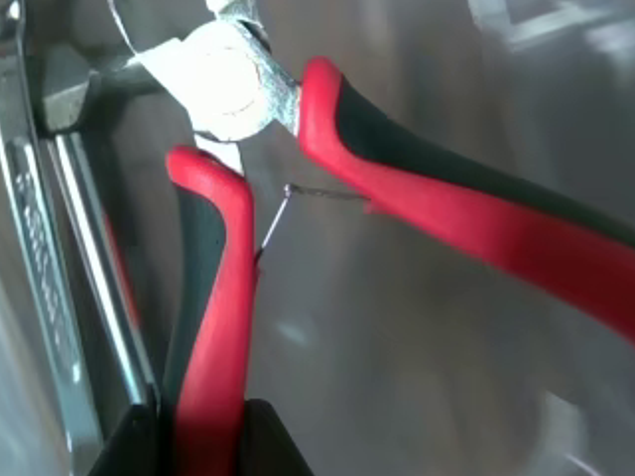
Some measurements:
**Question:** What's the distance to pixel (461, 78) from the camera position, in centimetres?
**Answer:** approx. 20 cm

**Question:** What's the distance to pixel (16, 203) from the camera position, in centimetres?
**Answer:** approx. 16 cm

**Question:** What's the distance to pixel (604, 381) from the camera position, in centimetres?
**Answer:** approx. 23 cm

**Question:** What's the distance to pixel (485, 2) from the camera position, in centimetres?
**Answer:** approx. 20 cm

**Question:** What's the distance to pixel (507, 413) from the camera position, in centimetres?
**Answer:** approx. 22 cm

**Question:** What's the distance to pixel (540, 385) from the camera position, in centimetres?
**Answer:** approx. 22 cm

